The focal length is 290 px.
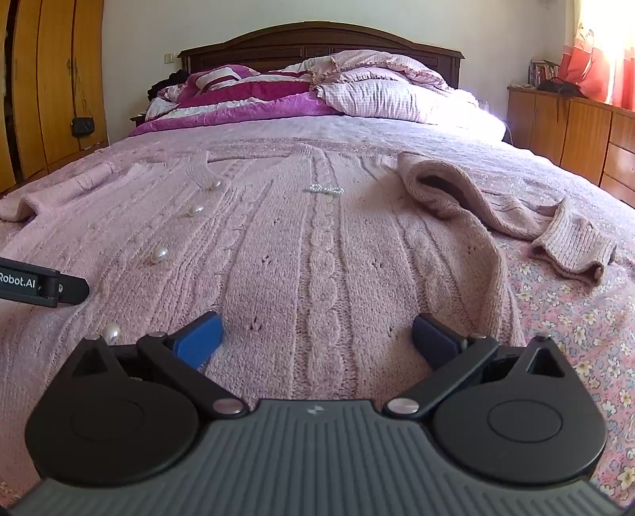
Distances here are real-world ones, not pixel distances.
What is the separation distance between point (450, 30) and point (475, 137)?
1546 mm

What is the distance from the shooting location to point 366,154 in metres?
0.381

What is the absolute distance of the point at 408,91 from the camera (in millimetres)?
1207

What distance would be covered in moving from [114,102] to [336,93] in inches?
91.50

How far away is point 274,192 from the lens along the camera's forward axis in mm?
261

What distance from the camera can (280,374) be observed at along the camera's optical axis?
0.115 m

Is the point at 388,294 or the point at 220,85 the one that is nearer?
the point at 388,294

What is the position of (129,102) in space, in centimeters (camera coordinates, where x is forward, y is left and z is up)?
(209.4, 172.2, 134.4)

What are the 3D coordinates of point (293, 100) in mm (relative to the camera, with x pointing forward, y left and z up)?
(1193, 104, 651)

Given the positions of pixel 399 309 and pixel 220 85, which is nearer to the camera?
pixel 399 309

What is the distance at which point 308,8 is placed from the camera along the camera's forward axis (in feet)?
5.581

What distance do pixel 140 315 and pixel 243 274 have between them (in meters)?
0.063

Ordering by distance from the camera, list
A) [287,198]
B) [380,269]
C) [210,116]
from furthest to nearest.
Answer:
1. [210,116]
2. [287,198]
3. [380,269]

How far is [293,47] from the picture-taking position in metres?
1.828

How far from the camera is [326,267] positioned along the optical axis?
0.168 metres

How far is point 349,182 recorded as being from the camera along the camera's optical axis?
0.280 metres

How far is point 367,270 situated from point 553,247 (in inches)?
6.22

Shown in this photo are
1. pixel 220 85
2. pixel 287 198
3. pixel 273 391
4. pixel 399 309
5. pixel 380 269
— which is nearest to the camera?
pixel 273 391

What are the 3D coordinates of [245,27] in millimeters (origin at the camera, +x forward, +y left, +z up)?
(1794, 558, 1716)

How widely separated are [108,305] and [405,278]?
168 mm

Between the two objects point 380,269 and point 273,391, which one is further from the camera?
point 380,269

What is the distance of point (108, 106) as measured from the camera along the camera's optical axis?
2.100m

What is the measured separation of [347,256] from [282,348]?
0.240ft
